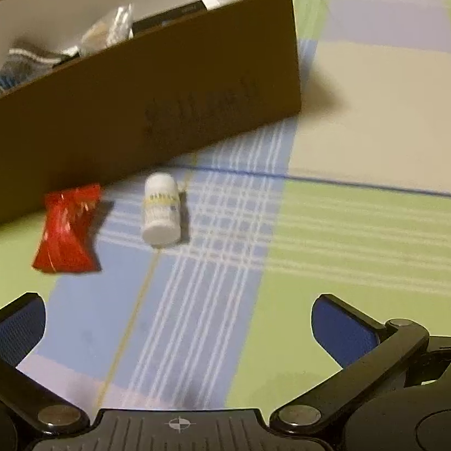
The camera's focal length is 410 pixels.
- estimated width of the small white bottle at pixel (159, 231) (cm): 2.6
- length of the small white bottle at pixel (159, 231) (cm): 5.4
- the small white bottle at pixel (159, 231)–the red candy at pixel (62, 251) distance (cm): 7.4
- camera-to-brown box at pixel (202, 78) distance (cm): 27.7
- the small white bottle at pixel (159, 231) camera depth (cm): 27.8
